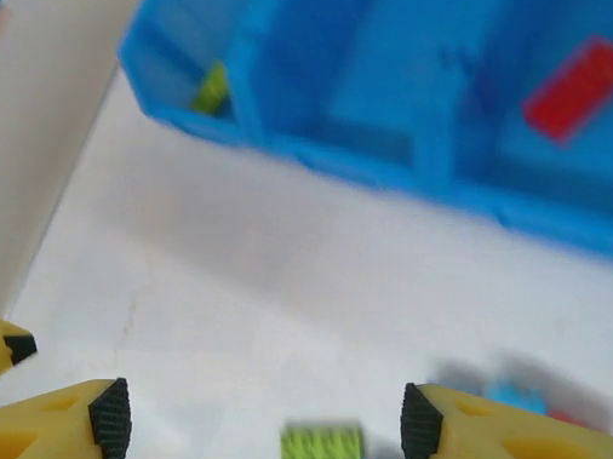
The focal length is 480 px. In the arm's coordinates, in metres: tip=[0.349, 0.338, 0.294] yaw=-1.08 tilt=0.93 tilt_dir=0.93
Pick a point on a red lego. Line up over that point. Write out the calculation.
Red lego: pixel (579, 89)
Spot straight below the gripper: (465, 407)
Offset right in the image ≈ 0.100 m
Offset up in the image ≈ 0.196 m
Image right, in the arm's axes = (cos(yaw), sin(yaw)) = (cos(-1.08), sin(-1.08)) = (0.471, -0.882)
Image up, in the arm's axes = (-sin(yaw), cos(yaw)) = (0.882, 0.471)
Move = offset right · image right + offset up · image up = 0.100 · (0.471, -0.882) + 0.196 · (0.882, 0.471) = (0.220, 0.004) m
Target = tip + move = (0.349, 0.338) + (0.220, 0.004) = (0.569, 0.342) m
Distance to move = √(0.220² + 0.004²) = 0.220 m
Lined up before moving (within 0.02 m)? 0.220 ≥ 0.02, so no
